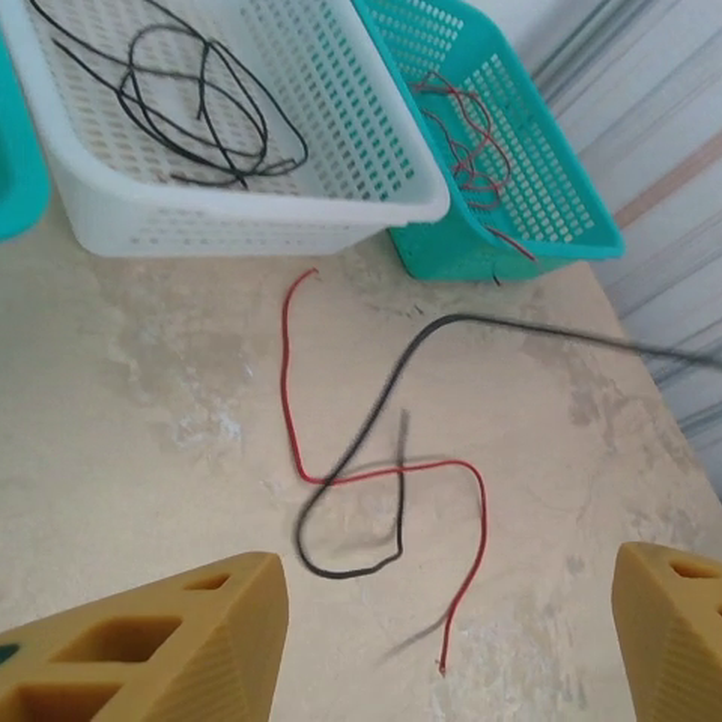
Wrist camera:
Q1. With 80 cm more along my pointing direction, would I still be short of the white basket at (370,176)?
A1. no

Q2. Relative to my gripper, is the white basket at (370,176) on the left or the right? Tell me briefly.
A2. Compared with the jaws, the white basket at (370,176) is off to the left.

